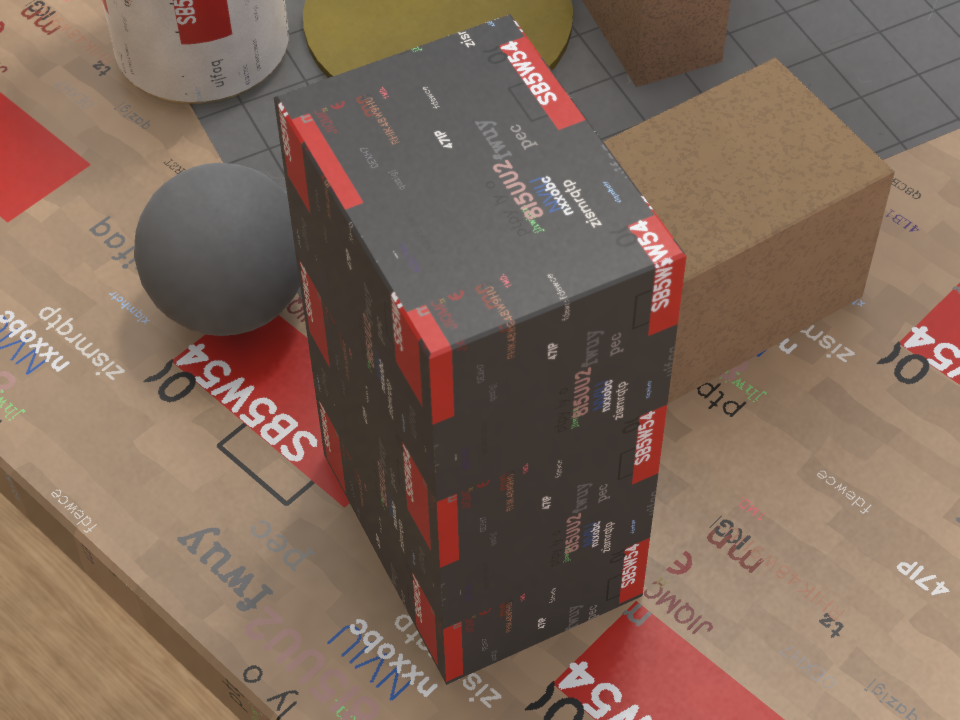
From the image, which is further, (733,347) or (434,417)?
(733,347)

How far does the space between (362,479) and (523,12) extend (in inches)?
9.43

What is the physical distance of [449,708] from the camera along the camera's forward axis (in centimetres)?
53.5

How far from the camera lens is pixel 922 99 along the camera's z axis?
0.678m

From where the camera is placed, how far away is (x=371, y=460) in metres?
0.515

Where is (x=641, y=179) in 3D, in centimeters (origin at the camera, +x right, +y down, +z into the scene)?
(5.0, -5.6, 56.9)

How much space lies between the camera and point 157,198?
586 mm

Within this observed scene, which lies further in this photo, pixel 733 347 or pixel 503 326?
pixel 733 347

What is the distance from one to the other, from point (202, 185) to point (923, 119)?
269mm

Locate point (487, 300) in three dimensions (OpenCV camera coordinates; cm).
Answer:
(0.2, -1.4, 41.6)

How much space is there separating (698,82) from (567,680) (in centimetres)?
25.2

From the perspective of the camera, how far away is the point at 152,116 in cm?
67.7

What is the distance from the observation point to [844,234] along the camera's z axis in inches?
22.92

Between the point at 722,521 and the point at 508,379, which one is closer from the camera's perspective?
the point at 508,379

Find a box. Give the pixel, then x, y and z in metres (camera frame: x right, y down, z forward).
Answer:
(482, 336), at (0.001, -0.005, 0.411)

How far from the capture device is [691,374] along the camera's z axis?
0.591 m

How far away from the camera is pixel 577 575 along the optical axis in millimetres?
524

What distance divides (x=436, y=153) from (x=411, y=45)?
0.258m
